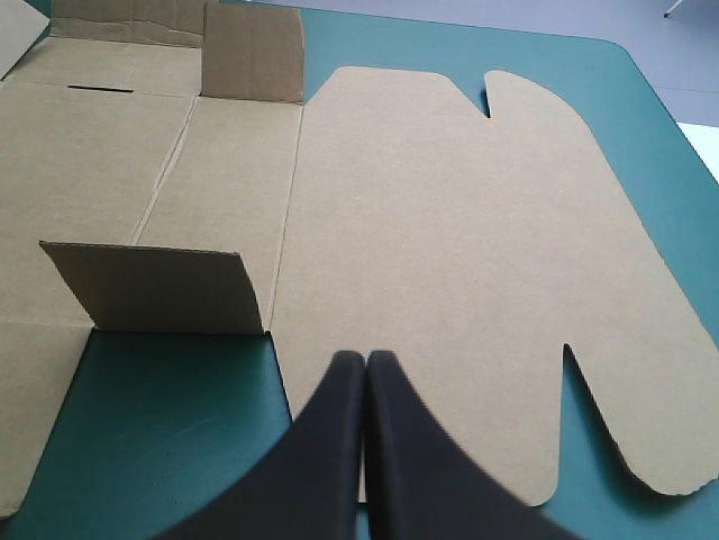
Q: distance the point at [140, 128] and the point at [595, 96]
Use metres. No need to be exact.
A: ~0.46 m.
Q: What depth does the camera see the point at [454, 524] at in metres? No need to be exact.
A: ~0.06 m.
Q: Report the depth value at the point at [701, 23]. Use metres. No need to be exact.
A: ~2.27 m.
